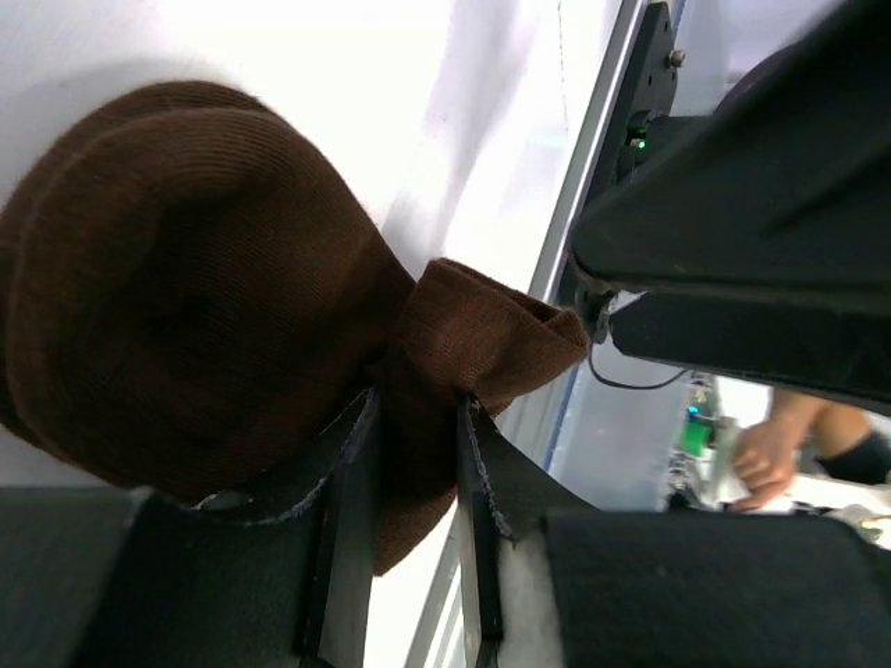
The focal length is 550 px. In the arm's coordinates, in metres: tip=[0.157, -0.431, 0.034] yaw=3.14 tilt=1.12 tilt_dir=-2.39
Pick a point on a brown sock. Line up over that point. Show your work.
Brown sock: pixel (202, 291)
Spot straight below the gripper: (353, 385)
Offset right in the image ~ -0.051 m
Offset up in the image ~ 0.035 m
Image right, in the arm's axes = (cos(yaw), sin(yaw)) = (cos(3.14), sin(3.14)) = (-1.000, 0.002)
Image up, in the arm's axes = (-sin(yaw), cos(yaw)) = (-0.002, -1.000)
Move = offset right * image right + offset up * image up = -0.051 * (-1.000, 0.002) + 0.035 * (-0.002, -1.000) = (0.051, -0.035) m
Target = tip + move = (0.157, -0.431) + (0.051, -0.035) = (0.208, -0.466) m
Length of the move = sqrt(0.051**2 + (-0.035)**2) = 0.062 m
Already lined up (within 0.02 m)? 0.062 >= 0.02, so no
